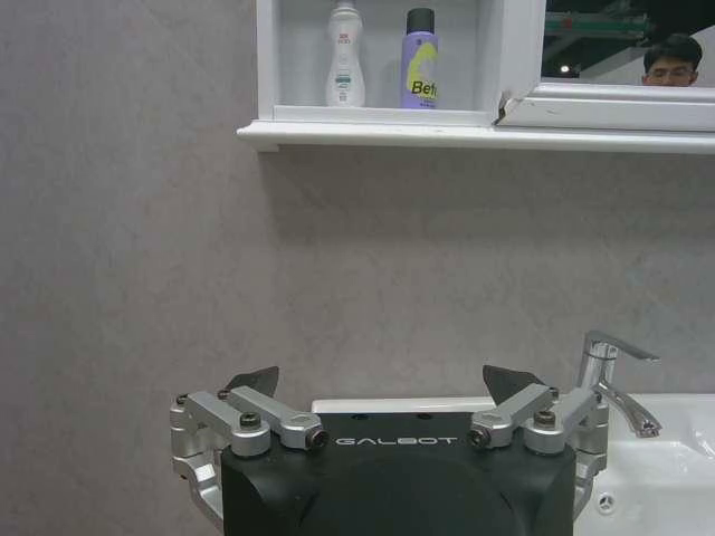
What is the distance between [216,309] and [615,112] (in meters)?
0.570

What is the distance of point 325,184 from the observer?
612 millimetres

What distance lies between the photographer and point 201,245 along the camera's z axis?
0.615m

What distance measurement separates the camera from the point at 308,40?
0.584 metres

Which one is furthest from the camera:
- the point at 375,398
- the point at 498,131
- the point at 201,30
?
the point at 375,398

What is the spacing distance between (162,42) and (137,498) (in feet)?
2.165

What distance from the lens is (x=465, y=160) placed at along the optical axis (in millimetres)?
620

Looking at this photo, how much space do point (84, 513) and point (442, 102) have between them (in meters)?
0.807

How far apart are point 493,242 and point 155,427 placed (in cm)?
56.9

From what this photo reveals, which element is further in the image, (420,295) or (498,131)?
(420,295)

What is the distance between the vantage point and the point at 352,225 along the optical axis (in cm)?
62.4

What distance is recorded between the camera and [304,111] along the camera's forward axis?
504 millimetres

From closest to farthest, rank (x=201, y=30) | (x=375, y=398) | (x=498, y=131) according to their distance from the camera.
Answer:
(x=498, y=131) → (x=201, y=30) → (x=375, y=398)

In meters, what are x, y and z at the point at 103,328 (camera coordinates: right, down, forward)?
(-0.365, 0.077, 0.624)

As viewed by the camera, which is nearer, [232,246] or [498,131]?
[498,131]

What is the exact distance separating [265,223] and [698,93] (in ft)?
1.835

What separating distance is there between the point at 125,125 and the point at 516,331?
0.623m

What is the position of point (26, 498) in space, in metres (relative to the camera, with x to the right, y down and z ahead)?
(-0.502, 0.336, 0.660)

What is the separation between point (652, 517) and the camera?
23.11 inches

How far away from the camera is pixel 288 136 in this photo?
0.485 meters

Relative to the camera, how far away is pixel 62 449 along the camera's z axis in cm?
65.0

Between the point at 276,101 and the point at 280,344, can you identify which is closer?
the point at 276,101

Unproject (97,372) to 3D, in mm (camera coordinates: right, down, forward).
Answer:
(-380, 141, 634)
